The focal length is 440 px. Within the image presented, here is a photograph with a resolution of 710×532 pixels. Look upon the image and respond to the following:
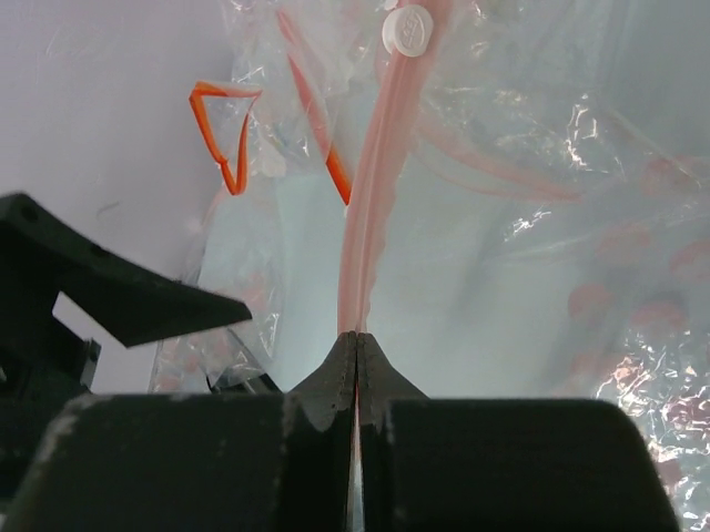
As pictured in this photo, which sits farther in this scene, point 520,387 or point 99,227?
point 99,227

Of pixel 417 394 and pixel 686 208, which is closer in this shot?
pixel 417 394

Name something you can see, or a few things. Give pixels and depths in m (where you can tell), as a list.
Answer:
- white slider (405,31)
- orange-red strip (222,133): 0.464 m

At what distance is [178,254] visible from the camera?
69.4cm

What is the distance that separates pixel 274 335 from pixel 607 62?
40.9cm

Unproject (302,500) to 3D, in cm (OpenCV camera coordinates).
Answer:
(-0.5, 2.3, 4.3)

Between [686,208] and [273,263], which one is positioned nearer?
[686,208]

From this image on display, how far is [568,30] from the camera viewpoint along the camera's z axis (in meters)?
0.269

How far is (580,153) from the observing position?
0.880 feet

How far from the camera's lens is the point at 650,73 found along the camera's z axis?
24.0 centimetres

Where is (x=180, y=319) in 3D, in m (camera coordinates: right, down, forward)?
(-0.097, 0.029, 0.239)

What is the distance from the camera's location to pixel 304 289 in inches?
18.56

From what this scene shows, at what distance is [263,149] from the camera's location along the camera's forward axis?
0.413m

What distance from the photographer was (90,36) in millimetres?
486

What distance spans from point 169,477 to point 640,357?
284mm

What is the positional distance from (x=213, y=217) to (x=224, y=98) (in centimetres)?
23.5

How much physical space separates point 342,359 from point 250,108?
0.339 meters

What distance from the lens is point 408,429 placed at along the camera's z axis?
0.034 metres
